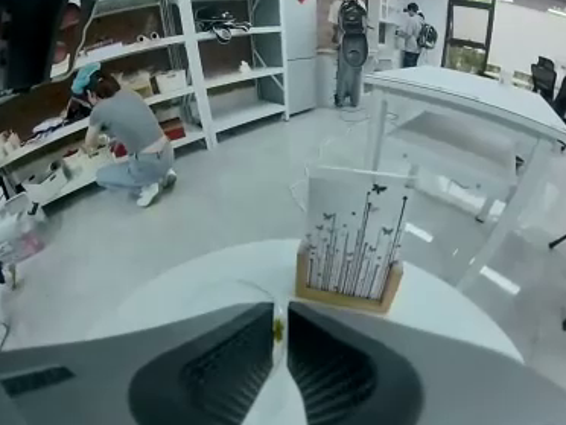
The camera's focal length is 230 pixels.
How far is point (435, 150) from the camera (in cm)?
65.0
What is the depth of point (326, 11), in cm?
281.4
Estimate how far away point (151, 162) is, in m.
1.32
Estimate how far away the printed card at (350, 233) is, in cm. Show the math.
Real size ≈ 8.9 cm
Endpoints: (306, 228), (401, 239)
Size in pixels = √((401 - 306)² + (239 - 228)²) = 96 px
Depth = focal length · real size / size in pixels = 230 · 8.9 / 96 = 21.3 cm
